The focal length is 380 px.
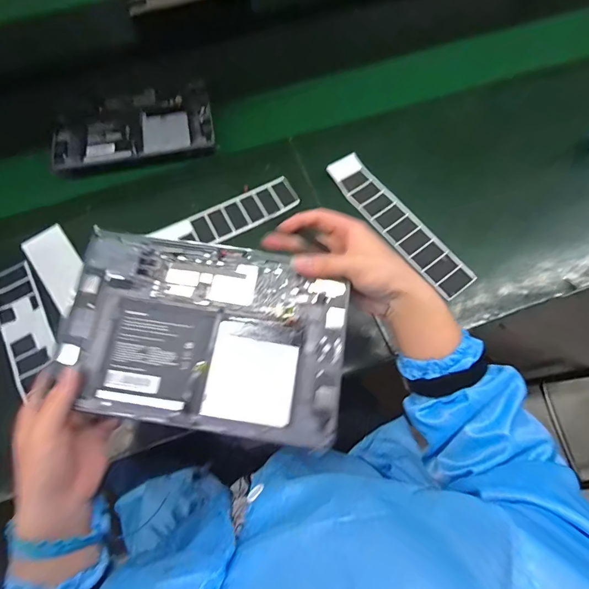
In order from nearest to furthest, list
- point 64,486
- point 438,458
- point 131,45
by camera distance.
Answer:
point 64,486 < point 438,458 < point 131,45

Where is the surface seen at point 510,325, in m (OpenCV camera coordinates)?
(0.670, 0.097, 1.177)

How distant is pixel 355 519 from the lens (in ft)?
0.87

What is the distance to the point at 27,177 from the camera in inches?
24.94

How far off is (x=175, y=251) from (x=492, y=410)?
1.092ft

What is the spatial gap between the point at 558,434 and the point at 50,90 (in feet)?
4.67

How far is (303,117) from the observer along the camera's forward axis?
65.3 cm

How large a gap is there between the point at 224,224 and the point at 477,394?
0.40 metres

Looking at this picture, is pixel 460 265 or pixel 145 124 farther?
pixel 145 124

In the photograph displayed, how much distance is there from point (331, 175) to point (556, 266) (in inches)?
17.46

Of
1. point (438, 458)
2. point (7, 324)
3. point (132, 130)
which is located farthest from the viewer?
point (132, 130)

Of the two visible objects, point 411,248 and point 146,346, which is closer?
point 146,346

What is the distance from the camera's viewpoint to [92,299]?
14.12 inches

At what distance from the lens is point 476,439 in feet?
1.14

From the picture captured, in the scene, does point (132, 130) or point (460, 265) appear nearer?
point (460, 265)

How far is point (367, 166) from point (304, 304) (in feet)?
1.11

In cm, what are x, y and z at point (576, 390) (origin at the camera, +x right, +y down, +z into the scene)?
(89.7, 30.5, 121.0)

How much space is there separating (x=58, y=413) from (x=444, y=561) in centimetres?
30.1

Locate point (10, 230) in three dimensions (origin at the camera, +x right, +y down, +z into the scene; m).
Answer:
(-0.408, -0.092, 0.545)

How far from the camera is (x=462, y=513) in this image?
10.06 inches

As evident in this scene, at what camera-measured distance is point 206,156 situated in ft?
2.00

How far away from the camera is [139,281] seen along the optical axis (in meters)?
0.36

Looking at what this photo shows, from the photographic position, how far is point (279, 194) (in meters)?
0.59
